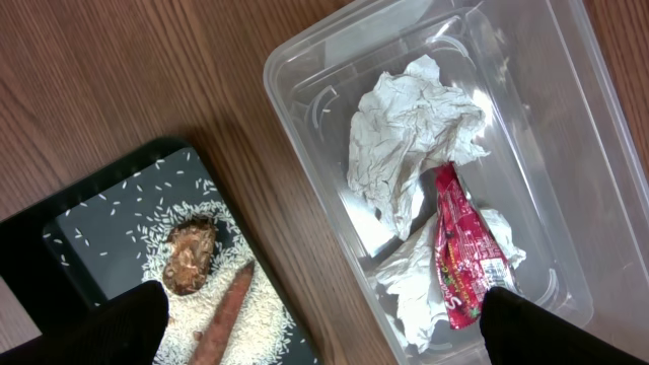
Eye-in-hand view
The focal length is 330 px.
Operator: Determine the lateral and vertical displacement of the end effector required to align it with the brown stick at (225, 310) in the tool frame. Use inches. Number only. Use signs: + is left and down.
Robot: (+3.5, +6.1)
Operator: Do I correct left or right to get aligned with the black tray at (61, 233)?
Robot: left
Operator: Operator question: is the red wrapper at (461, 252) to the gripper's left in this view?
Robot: no
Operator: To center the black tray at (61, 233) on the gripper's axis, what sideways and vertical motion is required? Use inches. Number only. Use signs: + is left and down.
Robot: (+9.4, +3.9)
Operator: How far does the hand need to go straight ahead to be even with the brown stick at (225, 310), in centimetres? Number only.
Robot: 14.0
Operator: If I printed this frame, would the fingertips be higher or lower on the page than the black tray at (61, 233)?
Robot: lower
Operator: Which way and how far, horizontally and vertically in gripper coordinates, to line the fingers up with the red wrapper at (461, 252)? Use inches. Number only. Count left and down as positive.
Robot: (-4.5, +3.9)
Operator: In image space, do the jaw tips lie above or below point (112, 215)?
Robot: below
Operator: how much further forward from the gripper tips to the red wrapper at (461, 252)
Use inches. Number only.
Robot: 5.9
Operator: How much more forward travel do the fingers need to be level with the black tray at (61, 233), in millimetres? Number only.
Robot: 174
